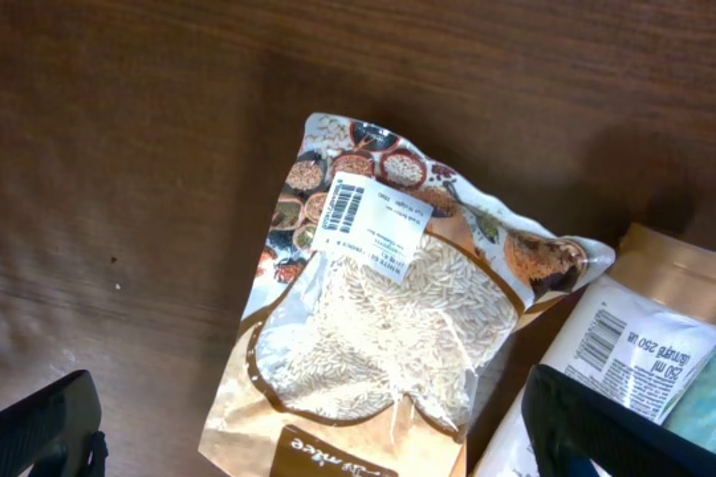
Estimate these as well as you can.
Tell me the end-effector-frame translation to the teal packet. 0.186 m right, 0.094 m down and 0.075 m forward from the fingertips.
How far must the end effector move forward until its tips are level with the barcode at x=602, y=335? 0.077 m ahead.
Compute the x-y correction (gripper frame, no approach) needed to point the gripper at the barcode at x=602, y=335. The sideways and vertical offset from the gripper's axis to the barcode at x=602, y=335 is 0.125 m right and 0.046 m down.
